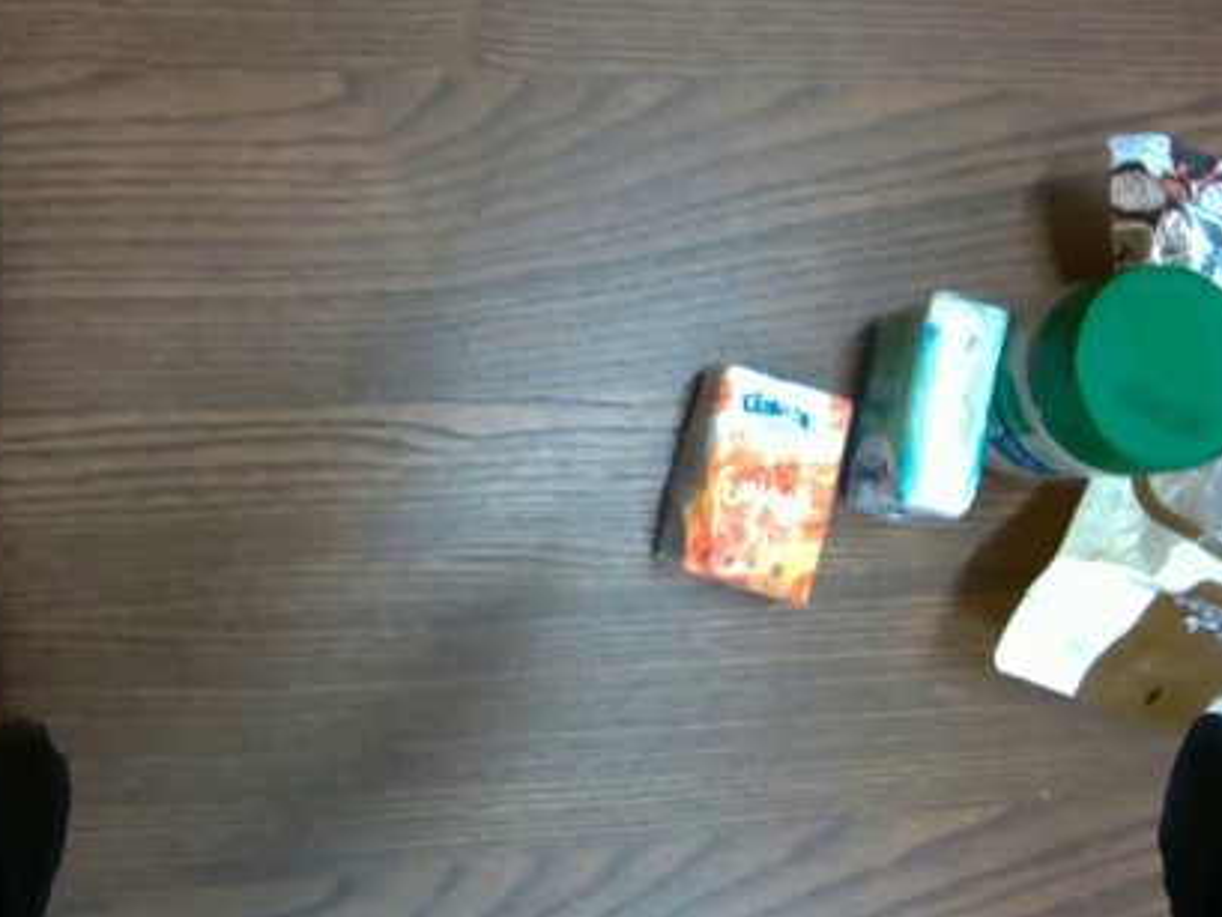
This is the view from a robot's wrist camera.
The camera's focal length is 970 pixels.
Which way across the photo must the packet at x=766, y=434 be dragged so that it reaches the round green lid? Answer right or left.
right
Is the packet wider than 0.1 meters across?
nope
